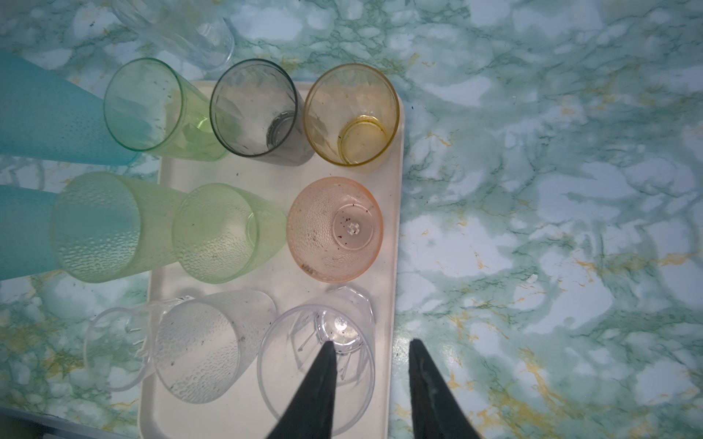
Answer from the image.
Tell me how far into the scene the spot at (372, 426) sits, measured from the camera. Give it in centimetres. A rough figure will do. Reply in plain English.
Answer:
Looks like 25 cm.
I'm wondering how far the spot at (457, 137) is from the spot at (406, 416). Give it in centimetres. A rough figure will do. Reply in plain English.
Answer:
Approximately 27 cm.
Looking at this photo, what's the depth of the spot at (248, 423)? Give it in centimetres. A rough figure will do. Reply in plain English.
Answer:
Approximately 26 cm.
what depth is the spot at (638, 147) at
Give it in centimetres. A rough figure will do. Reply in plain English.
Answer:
The spot at (638, 147) sits about 24 cm away.
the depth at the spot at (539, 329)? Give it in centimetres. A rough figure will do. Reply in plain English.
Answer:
Close to 24 cm.
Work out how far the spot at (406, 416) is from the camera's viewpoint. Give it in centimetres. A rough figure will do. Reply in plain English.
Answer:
Estimated at 25 cm.
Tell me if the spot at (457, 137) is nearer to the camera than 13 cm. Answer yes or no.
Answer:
No.
